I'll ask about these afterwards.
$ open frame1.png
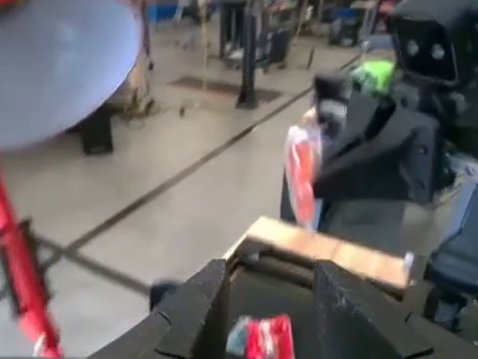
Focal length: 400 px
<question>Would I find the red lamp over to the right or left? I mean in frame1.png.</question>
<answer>left</answer>
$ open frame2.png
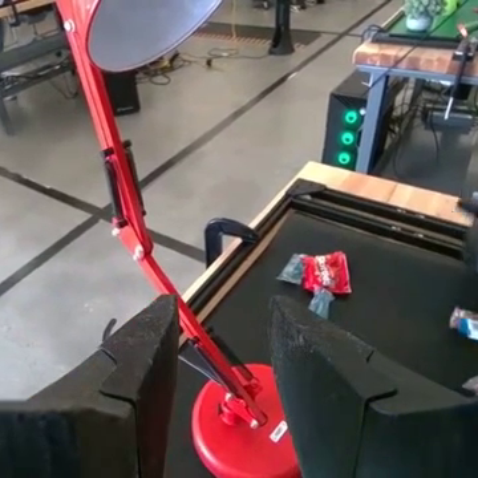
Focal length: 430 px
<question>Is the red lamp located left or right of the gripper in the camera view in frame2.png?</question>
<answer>left</answer>
